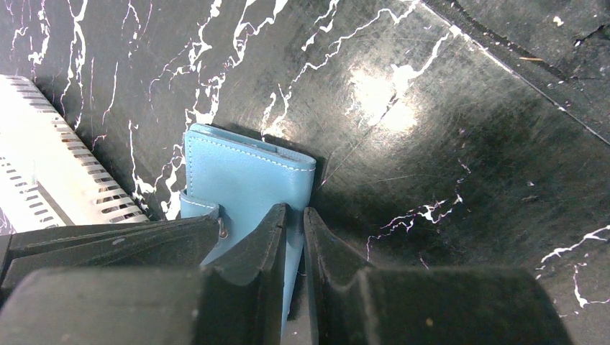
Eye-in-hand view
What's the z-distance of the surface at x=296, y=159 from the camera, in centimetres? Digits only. 14.3
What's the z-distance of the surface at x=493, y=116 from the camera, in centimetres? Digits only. 10.5
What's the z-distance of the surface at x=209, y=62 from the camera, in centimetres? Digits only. 16.5
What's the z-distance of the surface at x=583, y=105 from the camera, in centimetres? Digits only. 10.0
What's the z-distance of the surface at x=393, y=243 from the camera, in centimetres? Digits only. 13.4
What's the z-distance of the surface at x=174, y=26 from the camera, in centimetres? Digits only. 17.2
